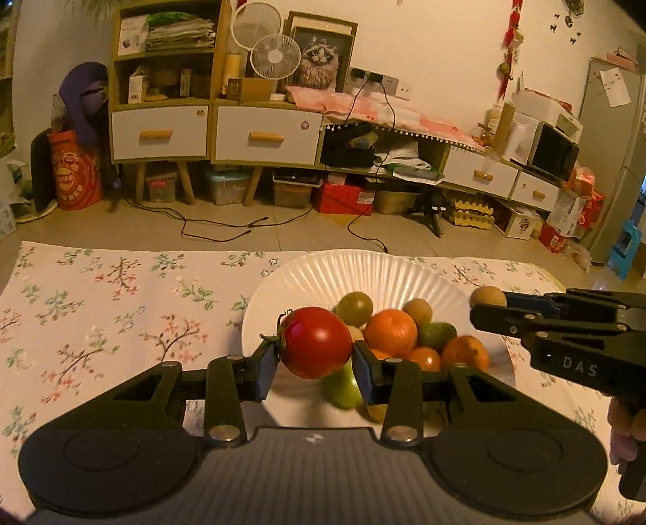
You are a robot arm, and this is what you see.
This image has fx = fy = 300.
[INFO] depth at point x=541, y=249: 1384 mm
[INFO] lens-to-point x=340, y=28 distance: 902 mm
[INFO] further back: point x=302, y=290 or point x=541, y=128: point x=541, y=128
